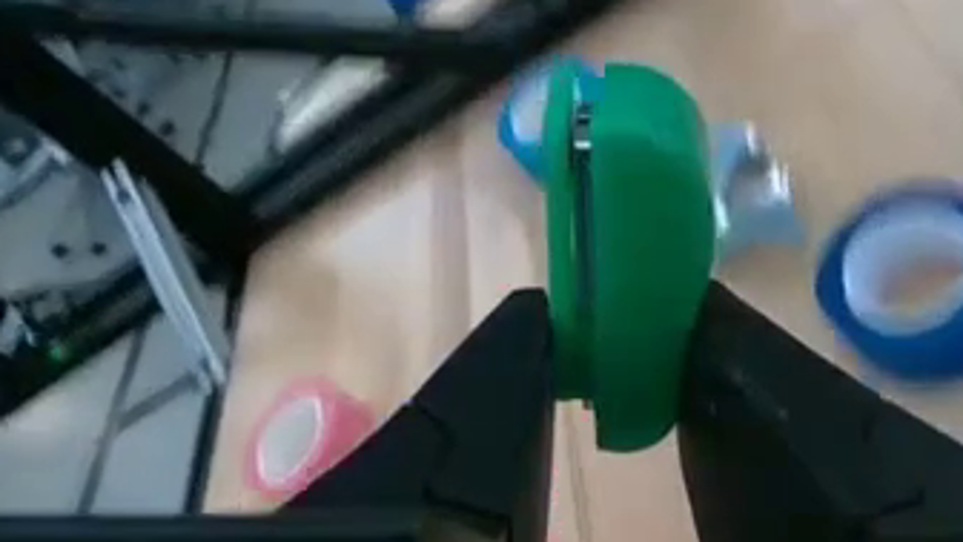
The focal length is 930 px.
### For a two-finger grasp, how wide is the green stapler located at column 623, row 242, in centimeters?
1.6

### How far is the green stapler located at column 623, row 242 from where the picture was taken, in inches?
3.6

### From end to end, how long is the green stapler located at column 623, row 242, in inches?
1.6

